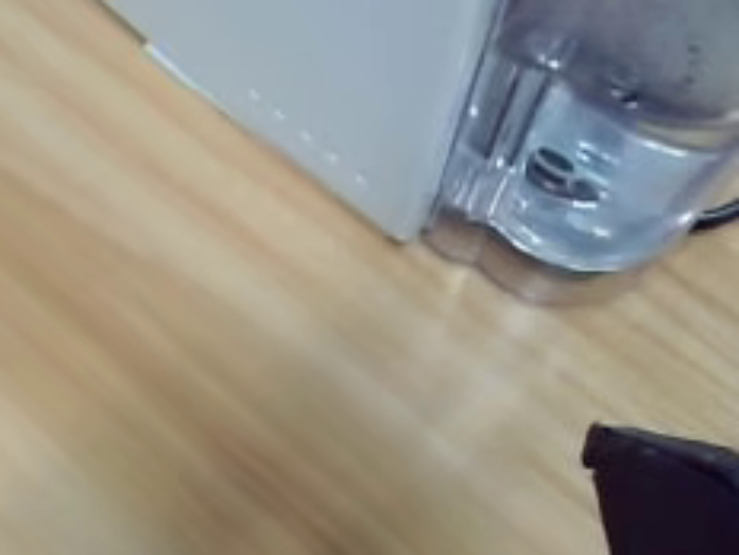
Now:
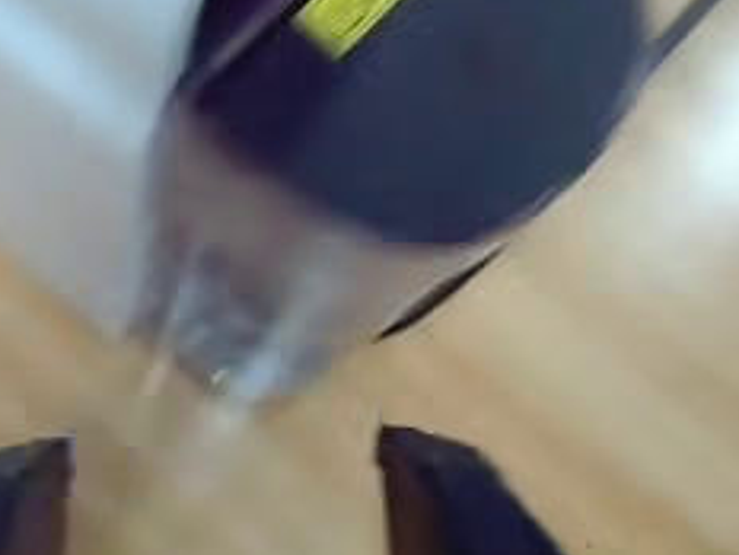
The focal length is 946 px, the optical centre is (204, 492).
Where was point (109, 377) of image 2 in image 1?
[401, 278]
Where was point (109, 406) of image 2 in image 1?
[403, 309]
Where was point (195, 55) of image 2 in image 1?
out of view
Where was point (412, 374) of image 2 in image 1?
out of view
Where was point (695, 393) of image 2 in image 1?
out of view
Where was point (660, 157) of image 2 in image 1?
out of view
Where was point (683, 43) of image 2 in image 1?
out of view
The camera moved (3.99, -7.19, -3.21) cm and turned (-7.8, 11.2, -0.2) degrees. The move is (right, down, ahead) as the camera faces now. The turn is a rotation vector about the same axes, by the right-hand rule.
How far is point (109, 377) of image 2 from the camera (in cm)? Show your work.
Match in image 1: (401, 278)
Lens distortion: small
Without the rotation = (401, 278) rotated by (7.8, -11.2, 0.2) degrees = (218, 144)
Parallax in y = 144 - 377 = -233 px
Pixels from centre = 144 - 492 = -348 px
Depth = (focal length * move down - pixels from centre * move ahead) / parallax = (946 * (-7.19) - (-348) * (-3.21)) / (-233) = (-6801.74 - 1117.08) / (-233) = -7918.82 / (-233) = 34.0 cm
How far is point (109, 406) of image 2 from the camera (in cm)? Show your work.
Match in image 1: (403, 309)
Lens distortion: small
Without the rotation = (403, 309) rotated by (7.8, -11.2, 0.2) degrees = (220, 177)
Parallax in y = 177 - 406 = -229 px
Pixels from centre = 177 - 492 = -315 px
Depth = (focal length * move down - pixels from centre * move ahead) / parallax = (946 * (-7.19) - (-315) * (-3.21)) / (-229) = (-6801.74 - 1011.15) / (-229) = -7812.89 / (-229) = 34.1 cm
